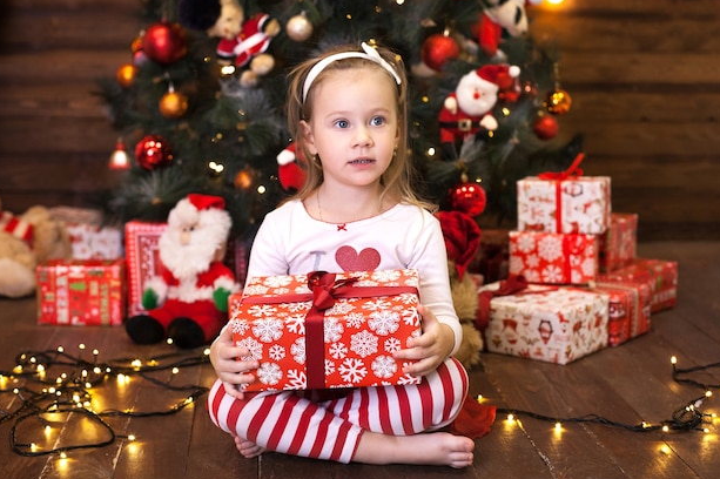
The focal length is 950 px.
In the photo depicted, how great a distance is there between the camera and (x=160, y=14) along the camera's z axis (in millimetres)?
2981

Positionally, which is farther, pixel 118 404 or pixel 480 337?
pixel 480 337

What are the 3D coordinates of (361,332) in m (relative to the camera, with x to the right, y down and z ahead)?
(0.00, 0.15, 1.54)

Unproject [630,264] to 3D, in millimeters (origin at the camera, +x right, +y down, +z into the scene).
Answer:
(800, 75, 2809)

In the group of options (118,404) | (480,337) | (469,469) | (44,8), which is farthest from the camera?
(44,8)

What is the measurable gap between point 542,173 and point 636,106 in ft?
3.45

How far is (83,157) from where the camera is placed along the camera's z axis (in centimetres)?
358

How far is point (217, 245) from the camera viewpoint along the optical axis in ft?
8.56

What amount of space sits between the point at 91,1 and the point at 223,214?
131cm

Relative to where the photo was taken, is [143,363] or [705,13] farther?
[705,13]

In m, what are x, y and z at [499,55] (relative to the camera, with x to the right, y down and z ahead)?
(0.41, -0.54, 2.80)

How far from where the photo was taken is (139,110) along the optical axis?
3184mm

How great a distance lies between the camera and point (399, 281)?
163 cm

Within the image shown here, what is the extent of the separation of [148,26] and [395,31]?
3.03ft

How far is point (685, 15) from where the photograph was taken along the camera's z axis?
365 centimetres

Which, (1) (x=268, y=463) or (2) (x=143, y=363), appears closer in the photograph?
(1) (x=268, y=463)

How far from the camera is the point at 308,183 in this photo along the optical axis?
6.24 ft

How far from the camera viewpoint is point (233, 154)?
2689 mm

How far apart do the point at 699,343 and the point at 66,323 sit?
1725 mm

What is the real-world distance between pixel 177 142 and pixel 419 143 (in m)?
0.77

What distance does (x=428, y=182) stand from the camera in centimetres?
251

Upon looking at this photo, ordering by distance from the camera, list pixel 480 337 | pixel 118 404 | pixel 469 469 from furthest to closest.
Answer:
pixel 480 337, pixel 118 404, pixel 469 469

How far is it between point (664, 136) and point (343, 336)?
2591 mm
